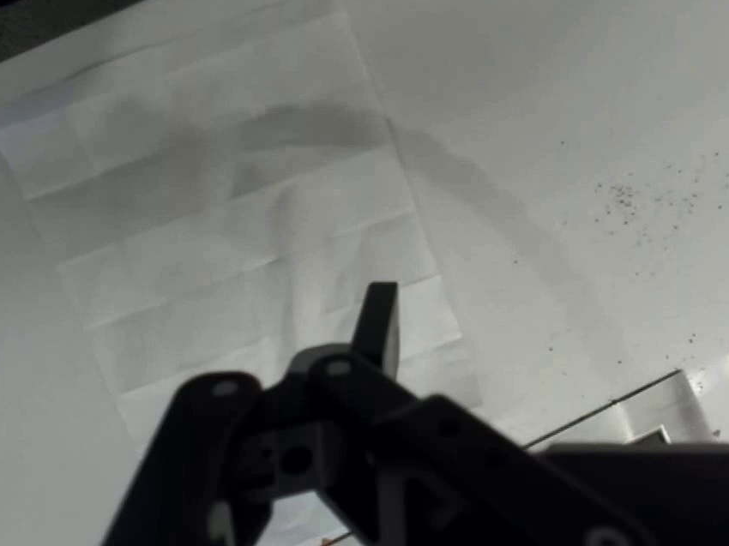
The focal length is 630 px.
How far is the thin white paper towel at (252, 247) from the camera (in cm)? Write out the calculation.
Real size ≈ 12.5 cm
Edge pixels: (78, 311), (409, 191)
Apparent size = √((409 − 78)² + (311 − 191)²) = 352 px
Distance from the camera = focal length × real size ÷ apparent size = 630 × 12.5 ÷ 352 = 22.4 cm
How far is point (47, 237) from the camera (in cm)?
22.1
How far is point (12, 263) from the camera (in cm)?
22.1
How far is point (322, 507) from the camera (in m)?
0.233
